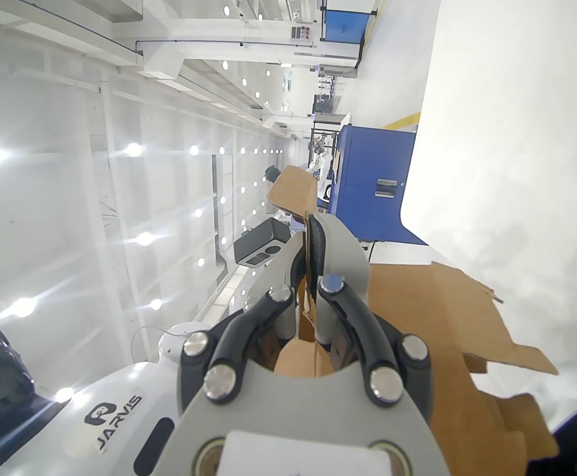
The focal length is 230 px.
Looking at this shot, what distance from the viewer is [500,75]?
12.35 inches

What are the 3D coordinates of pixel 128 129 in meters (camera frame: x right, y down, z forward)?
(-2.940, -1.993, 4.085)

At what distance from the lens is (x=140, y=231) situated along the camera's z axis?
4417 millimetres

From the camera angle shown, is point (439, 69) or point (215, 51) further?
point (215, 51)

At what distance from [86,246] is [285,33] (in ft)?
17.961

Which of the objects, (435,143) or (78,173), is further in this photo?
(78,173)

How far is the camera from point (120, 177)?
3999 mm

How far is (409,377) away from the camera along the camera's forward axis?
0.064m

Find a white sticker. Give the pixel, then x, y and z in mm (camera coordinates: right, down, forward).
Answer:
(302,462), at (3, 48, 46)

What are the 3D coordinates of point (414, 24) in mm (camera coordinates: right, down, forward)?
(1551, -2623, 2470)

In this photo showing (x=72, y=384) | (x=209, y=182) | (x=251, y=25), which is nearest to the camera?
(x=72, y=384)

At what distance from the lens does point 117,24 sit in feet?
11.979

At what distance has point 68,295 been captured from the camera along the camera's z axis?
3332 mm

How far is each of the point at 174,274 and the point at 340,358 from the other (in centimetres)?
579.2

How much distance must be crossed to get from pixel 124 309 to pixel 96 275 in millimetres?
823

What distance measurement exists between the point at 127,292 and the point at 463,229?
5.103 metres

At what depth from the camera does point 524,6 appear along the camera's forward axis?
0.257m

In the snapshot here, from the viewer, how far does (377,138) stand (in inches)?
48.10
